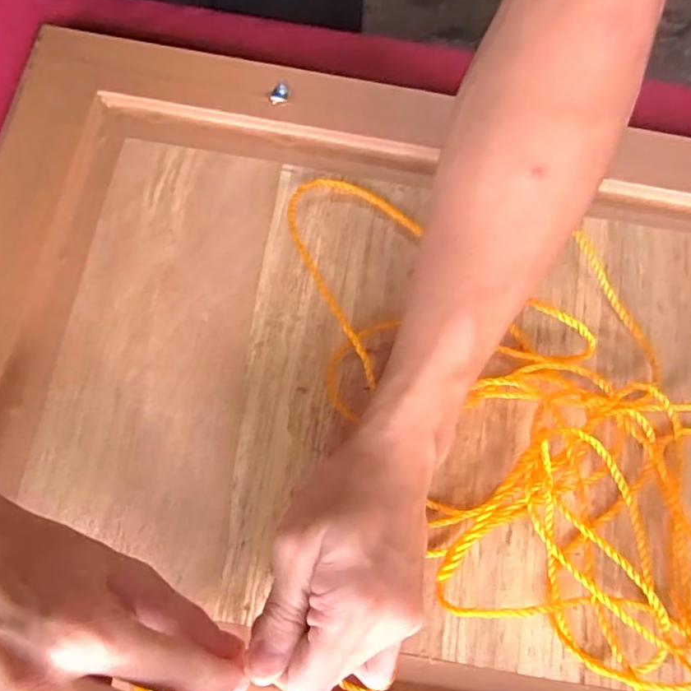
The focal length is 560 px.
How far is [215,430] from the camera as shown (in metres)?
0.289

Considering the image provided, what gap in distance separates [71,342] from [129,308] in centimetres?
3.7

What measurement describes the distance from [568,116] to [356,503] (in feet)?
0.592

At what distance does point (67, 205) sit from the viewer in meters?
0.330

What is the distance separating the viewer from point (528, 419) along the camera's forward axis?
12.17 inches

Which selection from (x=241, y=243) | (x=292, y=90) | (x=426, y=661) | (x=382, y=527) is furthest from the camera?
(x=292, y=90)

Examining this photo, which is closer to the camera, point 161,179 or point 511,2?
point 511,2

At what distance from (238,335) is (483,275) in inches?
5.43

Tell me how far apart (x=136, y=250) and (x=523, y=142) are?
21.1cm

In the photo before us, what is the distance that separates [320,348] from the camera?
0.316m

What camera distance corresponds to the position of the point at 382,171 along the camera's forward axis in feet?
1.206

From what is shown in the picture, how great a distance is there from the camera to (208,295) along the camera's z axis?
32.1cm

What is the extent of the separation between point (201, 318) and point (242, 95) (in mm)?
147

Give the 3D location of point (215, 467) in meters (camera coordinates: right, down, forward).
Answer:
(-0.069, 0.066, 0.280)

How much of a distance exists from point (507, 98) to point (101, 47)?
261mm

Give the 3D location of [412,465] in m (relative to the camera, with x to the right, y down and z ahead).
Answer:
(0.029, 0.055, 0.242)

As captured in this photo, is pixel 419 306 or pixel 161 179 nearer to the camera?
pixel 419 306

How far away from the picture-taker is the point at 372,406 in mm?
251

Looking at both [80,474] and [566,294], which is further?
[566,294]

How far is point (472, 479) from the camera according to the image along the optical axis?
29.3cm

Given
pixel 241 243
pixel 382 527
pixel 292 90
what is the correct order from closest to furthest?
1. pixel 382 527
2. pixel 241 243
3. pixel 292 90

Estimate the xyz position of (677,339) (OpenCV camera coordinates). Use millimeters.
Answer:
(194, 1, 342)

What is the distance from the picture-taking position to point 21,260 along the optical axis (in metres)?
0.309
